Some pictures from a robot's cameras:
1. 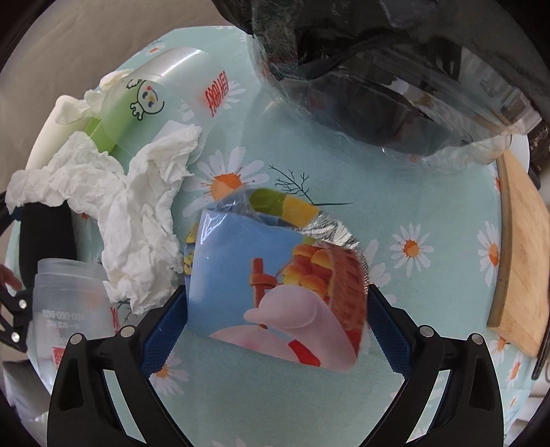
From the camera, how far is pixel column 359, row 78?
The depth is 63 mm.
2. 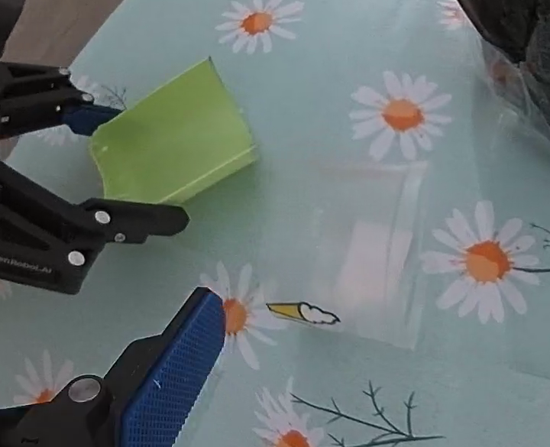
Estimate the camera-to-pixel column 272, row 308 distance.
Roughly 235 mm from the viewpoint.
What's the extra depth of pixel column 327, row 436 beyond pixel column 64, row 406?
About 126 mm.
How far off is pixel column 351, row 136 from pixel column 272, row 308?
About 106 mm apart.
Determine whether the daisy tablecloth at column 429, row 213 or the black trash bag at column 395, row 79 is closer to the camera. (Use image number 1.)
Should be the black trash bag.
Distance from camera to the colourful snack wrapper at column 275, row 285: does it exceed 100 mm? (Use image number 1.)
no
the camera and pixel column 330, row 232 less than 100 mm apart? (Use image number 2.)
no
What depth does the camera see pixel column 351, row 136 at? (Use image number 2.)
It's 261 mm away.
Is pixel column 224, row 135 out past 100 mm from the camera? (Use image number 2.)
yes
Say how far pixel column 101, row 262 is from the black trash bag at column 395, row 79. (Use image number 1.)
Roughly 203 mm in a straight line.
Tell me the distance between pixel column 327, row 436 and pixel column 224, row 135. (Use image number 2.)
That's roughly 156 mm.
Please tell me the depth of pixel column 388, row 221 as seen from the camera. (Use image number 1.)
125 mm or so.
